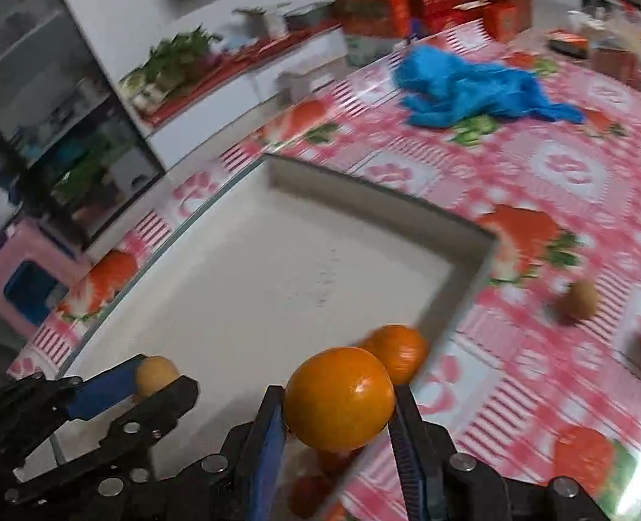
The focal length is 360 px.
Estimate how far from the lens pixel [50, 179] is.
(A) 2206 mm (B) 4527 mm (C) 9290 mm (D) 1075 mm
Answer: (D)
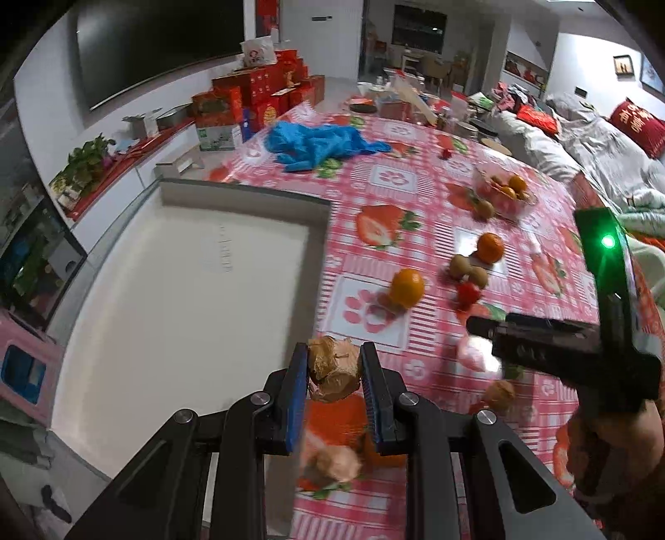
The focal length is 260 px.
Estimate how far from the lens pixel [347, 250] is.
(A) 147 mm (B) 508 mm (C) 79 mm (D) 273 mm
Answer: (D)
